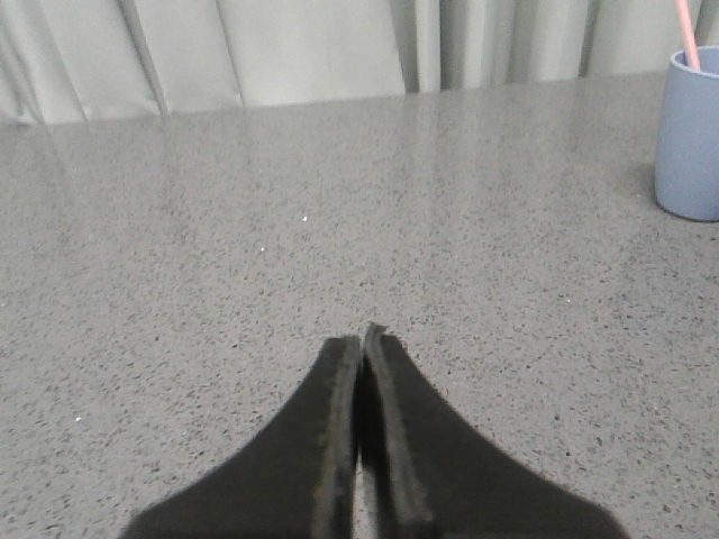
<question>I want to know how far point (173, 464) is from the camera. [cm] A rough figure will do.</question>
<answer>25</answer>
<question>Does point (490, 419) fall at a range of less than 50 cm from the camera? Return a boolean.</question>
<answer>True</answer>
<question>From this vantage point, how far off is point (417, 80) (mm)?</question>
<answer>680</answer>
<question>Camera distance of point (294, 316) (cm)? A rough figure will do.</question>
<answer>33</answer>
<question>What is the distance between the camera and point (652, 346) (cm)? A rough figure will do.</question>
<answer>30</answer>
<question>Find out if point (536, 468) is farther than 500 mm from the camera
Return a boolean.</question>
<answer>False</answer>
